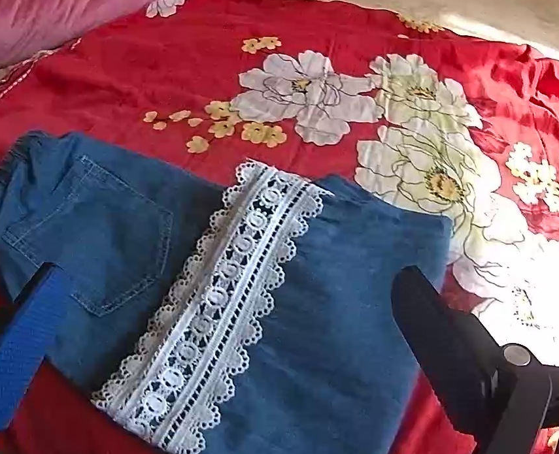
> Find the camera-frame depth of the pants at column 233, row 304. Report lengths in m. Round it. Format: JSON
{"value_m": 0.25}
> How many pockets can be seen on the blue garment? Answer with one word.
One
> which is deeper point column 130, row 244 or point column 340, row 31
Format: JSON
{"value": "point column 340, row 31"}
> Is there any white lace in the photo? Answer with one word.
Yes
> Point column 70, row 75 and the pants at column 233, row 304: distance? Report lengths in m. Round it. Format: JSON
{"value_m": 0.38}
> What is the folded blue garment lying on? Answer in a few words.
A red floral cloth
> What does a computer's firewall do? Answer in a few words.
Blocks unwanted network traffic
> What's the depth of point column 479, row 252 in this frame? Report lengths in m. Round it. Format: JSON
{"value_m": 0.30}
